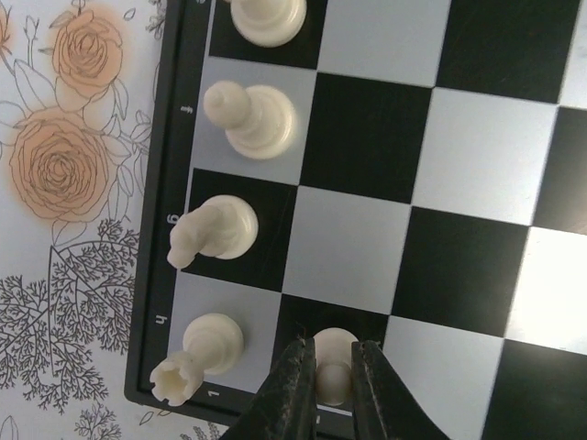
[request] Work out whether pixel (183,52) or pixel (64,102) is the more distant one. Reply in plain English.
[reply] Farther: pixel (64,102)
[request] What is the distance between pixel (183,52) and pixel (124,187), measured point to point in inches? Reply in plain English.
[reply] Roughly 2.1 in in a straight line.
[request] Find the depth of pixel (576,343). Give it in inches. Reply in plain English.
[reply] 3.9 in, roughly.
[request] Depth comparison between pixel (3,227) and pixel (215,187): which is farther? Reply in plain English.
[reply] Probably pixel (3,227).
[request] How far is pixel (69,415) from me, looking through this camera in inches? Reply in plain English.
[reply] I'd estimate 6.2 in.
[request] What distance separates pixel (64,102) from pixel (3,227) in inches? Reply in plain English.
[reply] About 2.1 in, straight-line.
